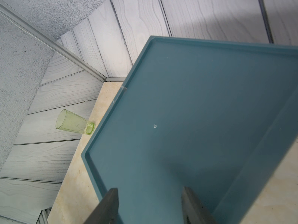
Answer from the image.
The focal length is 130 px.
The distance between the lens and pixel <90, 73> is 27.0 inches.
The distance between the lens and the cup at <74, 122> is 21.4 inches.
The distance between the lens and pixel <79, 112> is 27.1 inches.
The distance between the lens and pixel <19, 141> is 21.8 inches.
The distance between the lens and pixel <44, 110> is 23.4 inches.
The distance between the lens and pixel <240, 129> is 3.7 inches.
